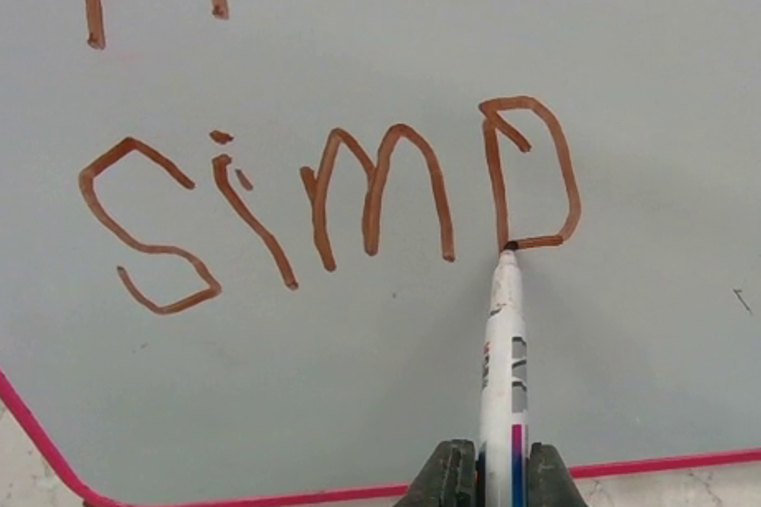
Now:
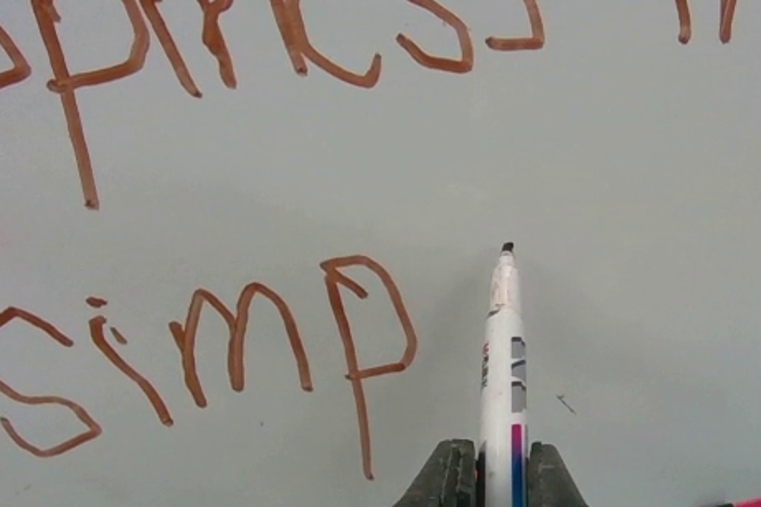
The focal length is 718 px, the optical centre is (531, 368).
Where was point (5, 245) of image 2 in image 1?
[123, 60]
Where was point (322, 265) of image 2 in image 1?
[482, 106]
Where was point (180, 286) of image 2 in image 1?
[316, 123]
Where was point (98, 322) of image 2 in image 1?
[222, 162]
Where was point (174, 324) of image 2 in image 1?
[305, 170]
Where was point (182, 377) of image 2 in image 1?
[311, 234]
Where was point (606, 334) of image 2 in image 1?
out of view
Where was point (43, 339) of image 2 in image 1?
[163, 178]
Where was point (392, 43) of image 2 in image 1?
out of view
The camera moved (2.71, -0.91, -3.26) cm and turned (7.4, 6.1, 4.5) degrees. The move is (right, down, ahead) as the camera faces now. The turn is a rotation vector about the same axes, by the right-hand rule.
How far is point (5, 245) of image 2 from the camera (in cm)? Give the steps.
In image 1: (123, 60)
Lens distortion: too large to triangulate
Estimated depth ≈ 19.8 cm
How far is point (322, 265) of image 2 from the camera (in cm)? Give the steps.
In image 1: (482, 106)
Lens distortion: small
With the camera's turn undone = (482, 106) rotated by (-7.4, -6.1, -4.5) degrees = (391, 211)
Parallax in x = 391 - 322 = 69 px
Pixels from centre = 391 - 531 = -140 px
Depth = (focal length · move right - pixels from centre · move ahead) / parallax = (718 · 2.71 - (-140) · (-3.26)) / 69 = (1945.78 - 456.4) / 69 = 1489.38 / 69 = 21.6 cm
